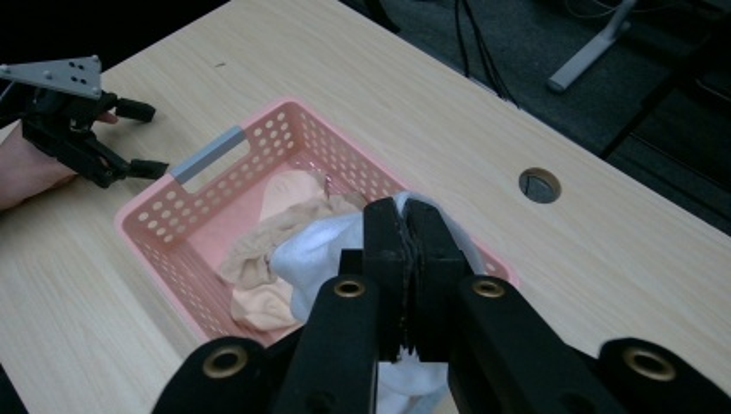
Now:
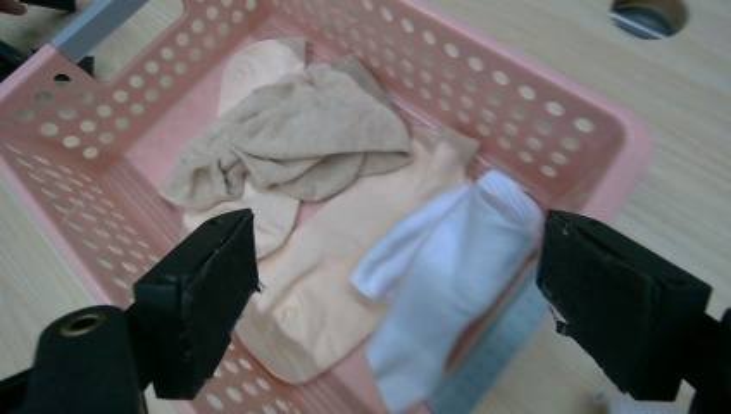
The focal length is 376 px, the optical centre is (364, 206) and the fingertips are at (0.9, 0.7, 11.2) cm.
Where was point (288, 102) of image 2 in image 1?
[315, 221]
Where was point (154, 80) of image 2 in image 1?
[220, 192]
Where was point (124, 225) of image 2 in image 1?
[192, 294]
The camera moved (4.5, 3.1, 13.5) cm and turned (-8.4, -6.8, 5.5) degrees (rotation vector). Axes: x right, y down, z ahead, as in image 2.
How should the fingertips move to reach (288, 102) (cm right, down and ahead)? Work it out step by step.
Match in image 1: (315, 221)
Lens distortion: small
With the camera's turn undone = (315, 221) rotated by (8.4, 6.8, -5.5) degrees = (359, 168)
Parallax in x = 359 - 288 = 71 px
Pixels from centre = 359 - 364 = -5 px
Depth = (focal length * move right - pixels from centre * move ahead) / parallax = (376 * 4.5 - (-5) * 13.5) / 71 = (1692 - (-67.5)) / 71 = 1759.5 / 71 = 24.8 cm
Right of the camera = (x - centre x) * depth / focal length = (288 - 364) * 24.8 / 376 = -5.0 cm
Down from the camera = (y - centre y) * depth / focal length = (102 - 206) * 24.8 / 376 = -6.9 cm
Offset = (right, down, depth) - fingertips = (-5.0, -6.9, 24.8) - (0.9, 0.7, 11.2) = (-5.9, -7.6, 13.6) cm
Between the fingers? no
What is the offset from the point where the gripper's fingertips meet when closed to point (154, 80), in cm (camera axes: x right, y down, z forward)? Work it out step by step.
Match in image 1: (220, 192)
Lens distortion: small
With the camera's turn undone = (220, 192) rotated by (8.4, 6.8, -5.5) degrees = (264, 149)
Parallax in x = 264 - 154 = 110 px
Pixels from centre = 264 - 364 = -100 px
Depth = (focal length * move right - pixels from centre * move ahead) / parallax = (376 * 4.5 - (-100) * 13.5) / 110 = (1692 - (-1350)) / 110 = 3042 / 110 = 27.7 cm
Right of the camera ≈ -15.7 cm
Down from the camera ≈ -9.4 cm
Offset = (right, down, depth) - fingertips = (-15.7, -9.4, 27.7) - (0.9, 0.7, 11.2) = (-16.6, -10.1, 16.5) cm
Between the fingers? no
